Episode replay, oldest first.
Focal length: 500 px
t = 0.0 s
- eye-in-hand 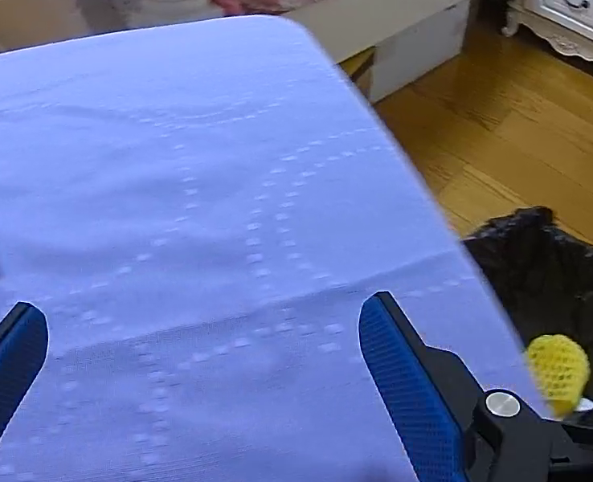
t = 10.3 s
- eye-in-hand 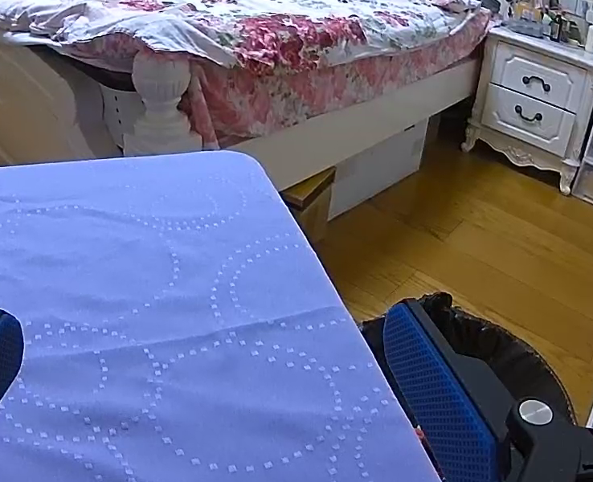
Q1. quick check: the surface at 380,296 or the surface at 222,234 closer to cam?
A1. The surface at 222,234

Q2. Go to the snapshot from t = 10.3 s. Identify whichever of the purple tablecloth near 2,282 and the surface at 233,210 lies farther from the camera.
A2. The surface at 233,210

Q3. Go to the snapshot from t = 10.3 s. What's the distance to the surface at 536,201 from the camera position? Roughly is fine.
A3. Around 180 centimetres

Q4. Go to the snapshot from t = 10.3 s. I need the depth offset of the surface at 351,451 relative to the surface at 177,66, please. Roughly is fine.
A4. Around -45 centimetres

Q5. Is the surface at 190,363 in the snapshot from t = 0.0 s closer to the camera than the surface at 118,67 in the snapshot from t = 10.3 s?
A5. Yep

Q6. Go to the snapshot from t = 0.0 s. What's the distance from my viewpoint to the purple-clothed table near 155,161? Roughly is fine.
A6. Around 23 centimetres

